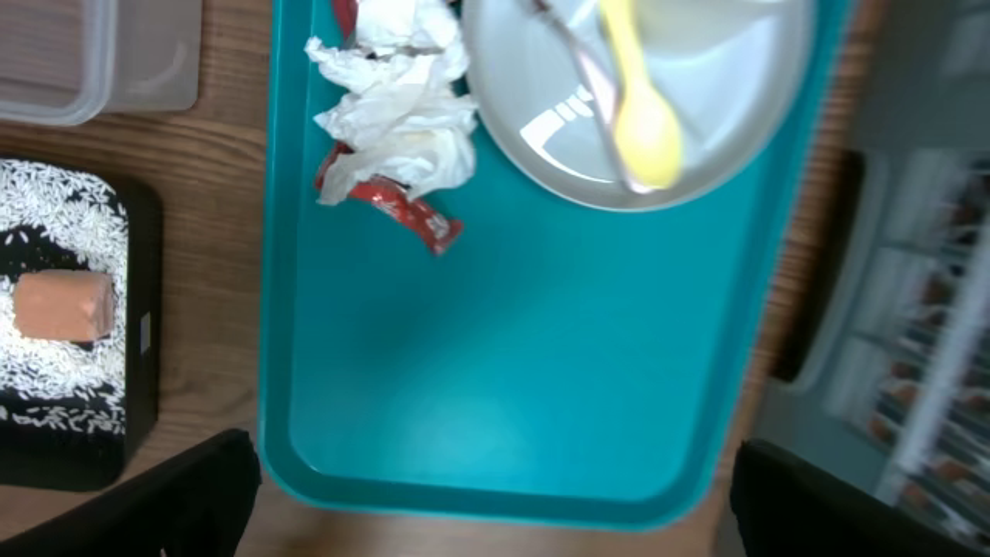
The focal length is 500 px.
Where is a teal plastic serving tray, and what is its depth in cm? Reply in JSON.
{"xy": [503, 378], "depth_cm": 33.1}
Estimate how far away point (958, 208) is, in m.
0.242
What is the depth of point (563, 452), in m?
0.349
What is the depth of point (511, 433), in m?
0.342
